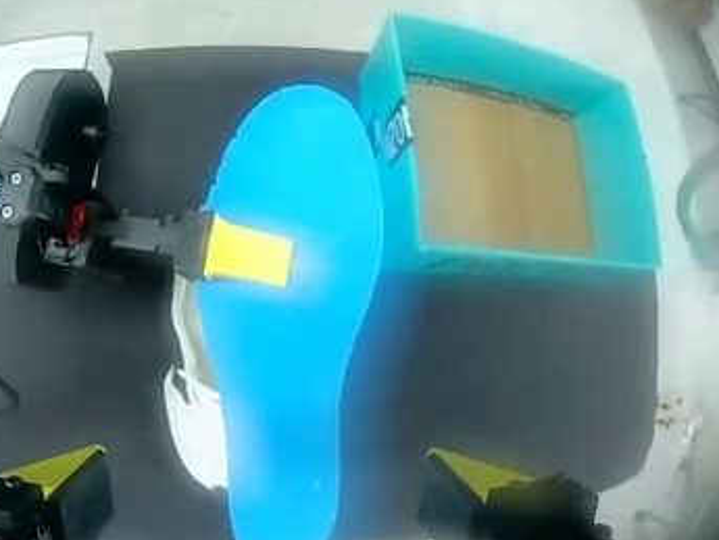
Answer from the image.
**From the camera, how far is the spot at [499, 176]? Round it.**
0.63 metres

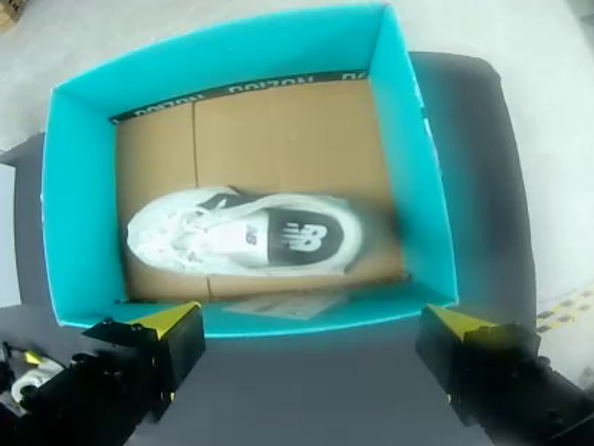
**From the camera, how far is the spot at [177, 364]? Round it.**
0.09 metres

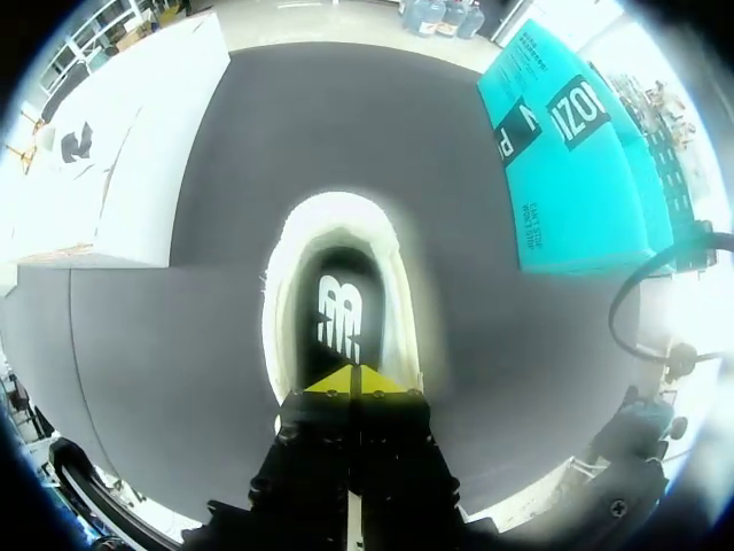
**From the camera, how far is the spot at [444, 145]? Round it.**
0.22 metres

